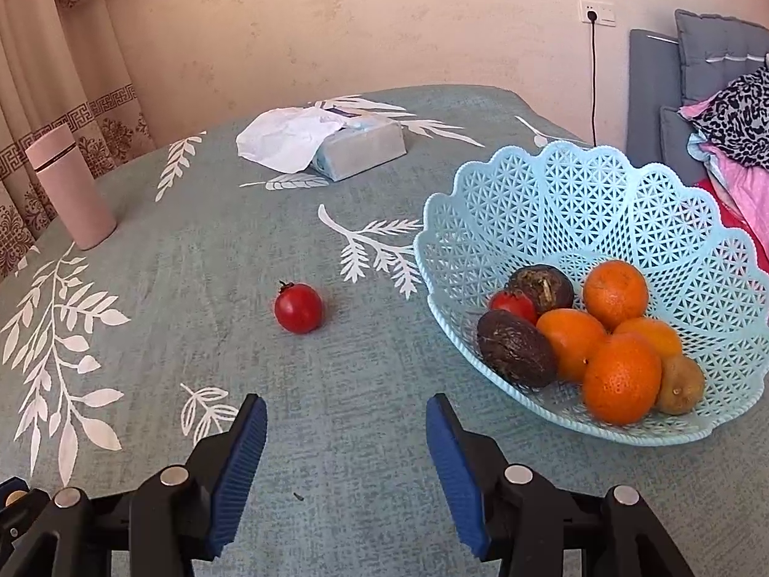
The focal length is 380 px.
Quick check: width of the small red tomato? Reply in plain English.
Roughly 1.2 inches.
The small red tomato vs the dark avocado, which is nearer the lens? Reply in plain English.
The dark avocado.
I'm wondering how far the dark avocado at (517, 349) is from the pale blue lattice basket at (593, 201). Reply in plain English.
Just about 6.7 inches.
